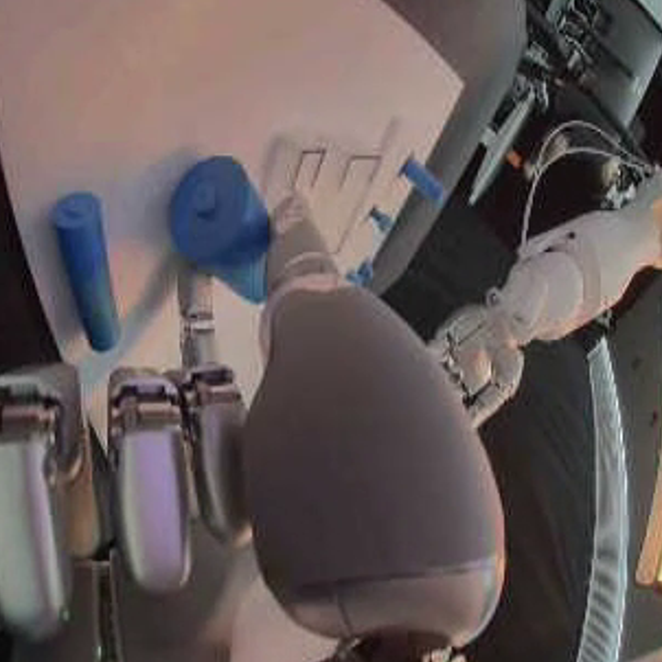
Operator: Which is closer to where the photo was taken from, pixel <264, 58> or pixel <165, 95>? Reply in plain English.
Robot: Of the two, pixel <264, 58> and pixel <165, 95>, the one nearest the camera is pixel <165, 95>.
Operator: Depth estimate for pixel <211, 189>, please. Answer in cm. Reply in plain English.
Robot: The camera sees pixel <211, 189> at a depth of 9.7 centimetres.
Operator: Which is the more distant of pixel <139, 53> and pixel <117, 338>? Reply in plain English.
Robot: Comparing pixel <139, 53> with pixel <117, 338>, the object at greater depth is pixel <117, 338>.
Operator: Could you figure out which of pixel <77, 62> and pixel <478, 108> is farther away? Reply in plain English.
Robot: Of pixel <77, 62> and pixel <478, 108>, the one sitting further away is pixel <478, 108>.
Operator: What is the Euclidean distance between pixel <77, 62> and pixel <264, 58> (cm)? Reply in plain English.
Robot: Pixel <264, 58> lies at a distance from pixel <77, 62> of about 6.6 centimetres.
